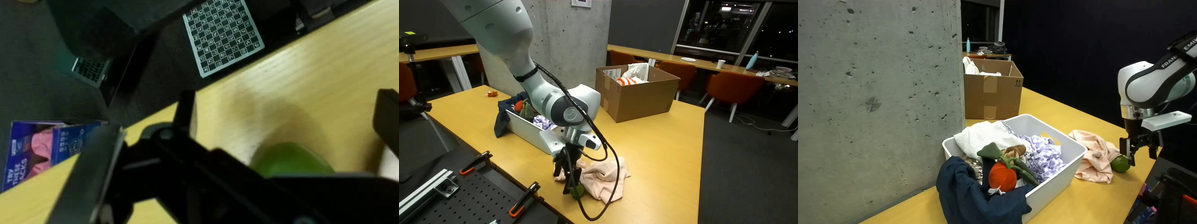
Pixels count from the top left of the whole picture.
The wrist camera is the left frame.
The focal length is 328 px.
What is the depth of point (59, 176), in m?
0.299
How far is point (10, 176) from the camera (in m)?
0.925
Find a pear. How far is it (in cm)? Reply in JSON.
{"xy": [294, 161], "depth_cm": 23.1}
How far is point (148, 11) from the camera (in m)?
0.198
